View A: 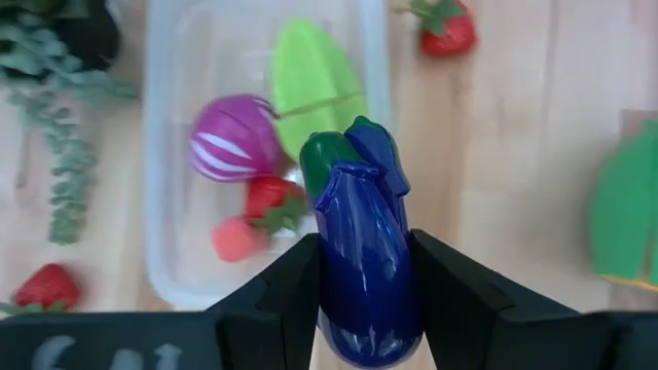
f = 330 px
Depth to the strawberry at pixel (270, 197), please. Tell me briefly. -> Depth: 18.3 centimeters.
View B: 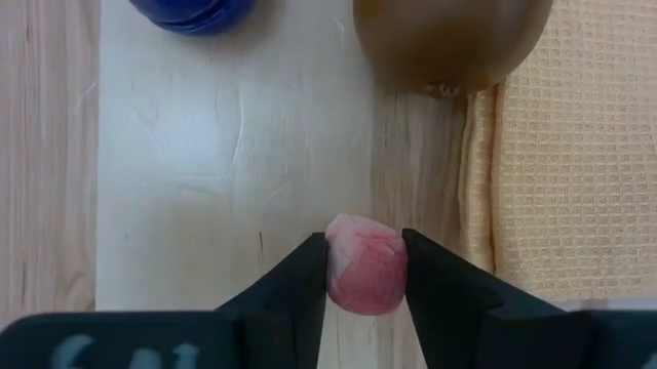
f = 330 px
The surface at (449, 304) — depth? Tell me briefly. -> 7.0 centimeters.
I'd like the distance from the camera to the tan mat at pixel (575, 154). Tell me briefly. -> That's 10.5 centimeters.
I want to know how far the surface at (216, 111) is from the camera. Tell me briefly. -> About 11.0 centimeters from the camera.
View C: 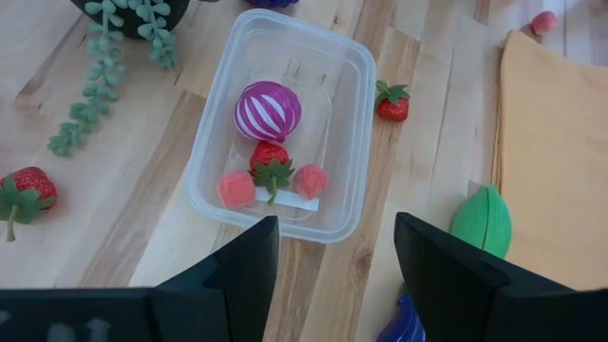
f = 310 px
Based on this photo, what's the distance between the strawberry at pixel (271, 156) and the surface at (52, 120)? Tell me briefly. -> It's about 16.7 centimeters.
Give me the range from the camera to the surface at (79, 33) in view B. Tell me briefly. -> 10.4 centimeters.
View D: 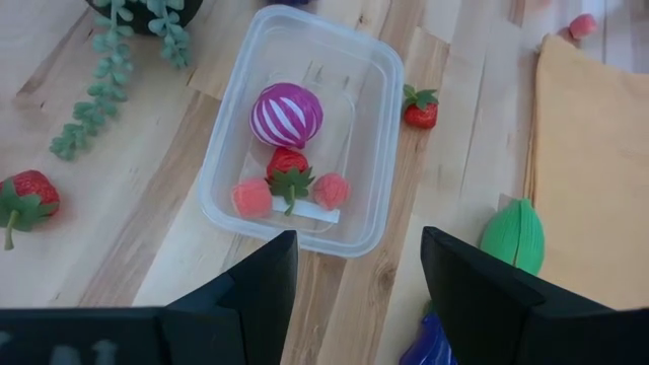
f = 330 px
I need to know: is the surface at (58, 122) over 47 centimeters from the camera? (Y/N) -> N
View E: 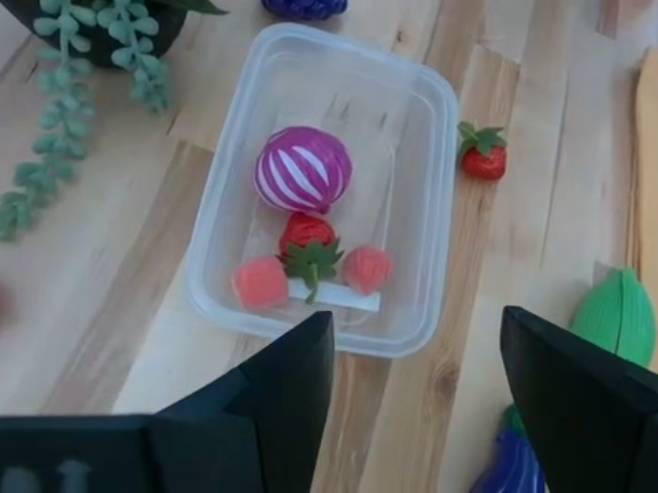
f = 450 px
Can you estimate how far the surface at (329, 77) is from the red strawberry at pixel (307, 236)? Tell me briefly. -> ~13.5 centimeters
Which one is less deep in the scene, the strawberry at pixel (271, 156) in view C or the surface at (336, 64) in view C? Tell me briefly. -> The strawberry at pixel (271, 156) in view C is nearer the lens.
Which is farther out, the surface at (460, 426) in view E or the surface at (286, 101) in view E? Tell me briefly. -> the surface at (286, 101) in view E
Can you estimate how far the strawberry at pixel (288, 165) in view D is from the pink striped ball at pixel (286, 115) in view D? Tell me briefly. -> Looks like 3.5 centimeters.
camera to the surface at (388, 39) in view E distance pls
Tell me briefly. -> I'd say 33.2 centimeters.
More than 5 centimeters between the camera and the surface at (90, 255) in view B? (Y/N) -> Y
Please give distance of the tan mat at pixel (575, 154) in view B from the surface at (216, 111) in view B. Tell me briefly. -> It's about 11.6 centimeters.
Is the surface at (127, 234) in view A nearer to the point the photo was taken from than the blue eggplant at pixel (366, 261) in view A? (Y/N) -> N
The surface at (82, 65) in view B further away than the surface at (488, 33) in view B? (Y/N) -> Y
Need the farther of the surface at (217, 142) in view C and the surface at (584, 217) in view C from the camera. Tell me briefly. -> The surface at (584, 217) in view C is further.
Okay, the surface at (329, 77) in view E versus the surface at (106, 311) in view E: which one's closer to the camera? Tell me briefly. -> The surface at (106, 311) in view E is closer.
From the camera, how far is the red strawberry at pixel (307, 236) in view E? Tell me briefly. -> Estimated at 23.8 centimeters.
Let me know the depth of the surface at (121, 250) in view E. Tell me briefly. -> It's roughly 25.1 centimeters from the lens.
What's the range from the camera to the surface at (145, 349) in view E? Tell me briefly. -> 23.7 centimeters, roughly.
